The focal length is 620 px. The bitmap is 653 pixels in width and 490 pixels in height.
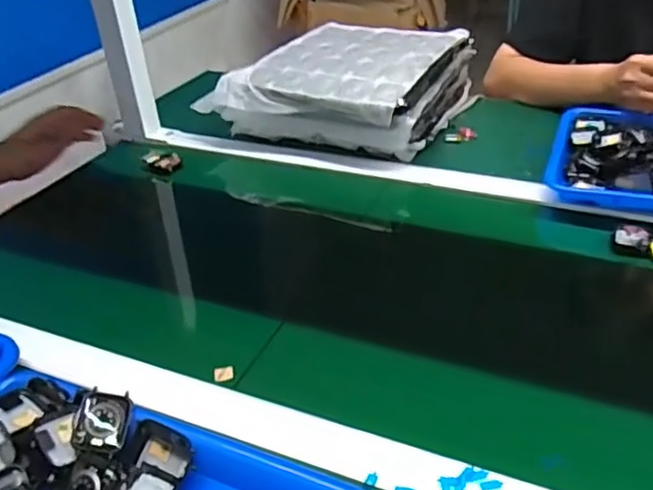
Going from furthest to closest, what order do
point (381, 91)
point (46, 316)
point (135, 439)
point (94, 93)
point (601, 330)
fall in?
point (94, 93)
point (601, 330)
point (46, 316)
point (381, 91)
point (135, 439)

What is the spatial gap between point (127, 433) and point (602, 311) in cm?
84.2

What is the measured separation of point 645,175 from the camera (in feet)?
2.23

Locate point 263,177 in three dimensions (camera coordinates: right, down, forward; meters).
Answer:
(-0.092, -0.099, 0.902)

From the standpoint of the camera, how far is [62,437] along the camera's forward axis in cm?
44.3

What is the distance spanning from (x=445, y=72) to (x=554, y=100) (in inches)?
7.41

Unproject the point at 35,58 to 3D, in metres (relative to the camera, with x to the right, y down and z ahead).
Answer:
(-0.653, -0.417, 1.388)

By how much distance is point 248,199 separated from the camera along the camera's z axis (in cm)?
92.9

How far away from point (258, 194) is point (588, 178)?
0.45 metres

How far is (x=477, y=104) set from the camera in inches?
38.75

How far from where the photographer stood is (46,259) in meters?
0.88

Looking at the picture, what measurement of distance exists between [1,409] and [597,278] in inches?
35.19

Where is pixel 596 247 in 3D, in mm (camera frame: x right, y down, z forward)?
(307, 3, 704)

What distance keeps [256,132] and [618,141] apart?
475 millimetres

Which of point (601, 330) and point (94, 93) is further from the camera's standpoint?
point (94, 93)

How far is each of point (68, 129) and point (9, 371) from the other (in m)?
0.42

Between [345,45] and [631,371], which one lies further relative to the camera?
[631,371]

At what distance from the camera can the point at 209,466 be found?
1.391 ft

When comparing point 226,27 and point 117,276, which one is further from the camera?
point 226,27

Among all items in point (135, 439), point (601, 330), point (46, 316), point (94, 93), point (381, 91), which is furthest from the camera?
point (94, 93)

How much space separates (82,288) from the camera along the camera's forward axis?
96.4cm

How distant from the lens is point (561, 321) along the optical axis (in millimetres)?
1053

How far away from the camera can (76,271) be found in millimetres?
940
